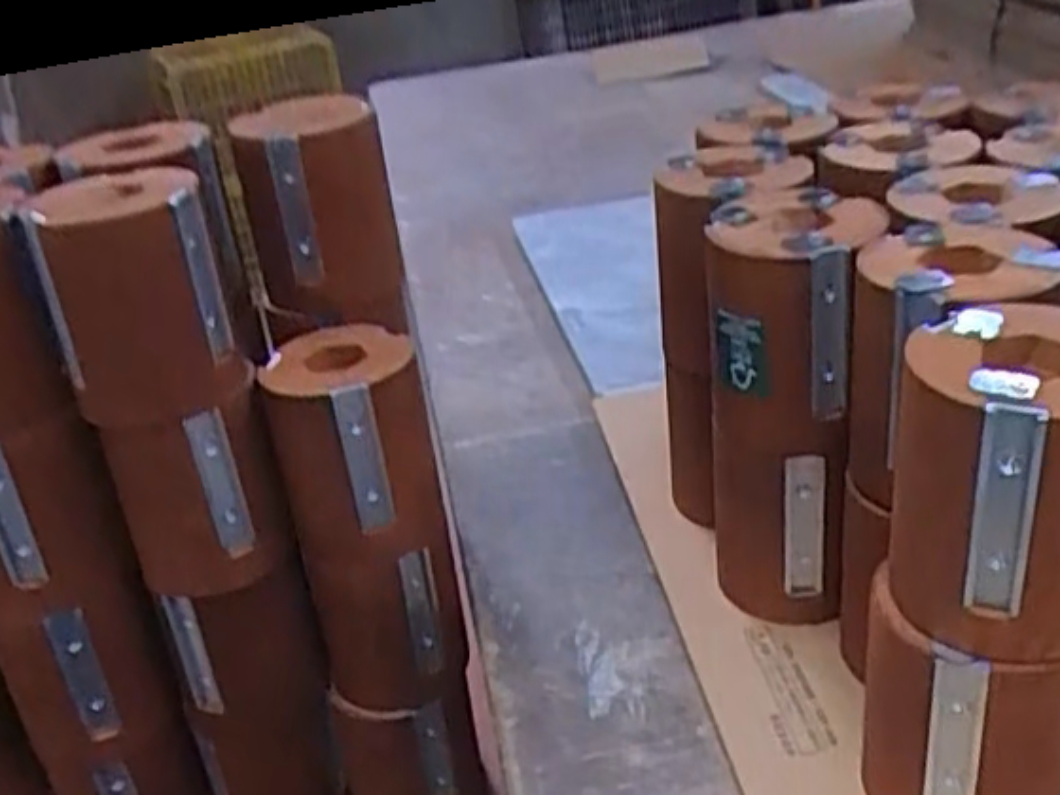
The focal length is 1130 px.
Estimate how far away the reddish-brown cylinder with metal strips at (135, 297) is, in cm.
52.9
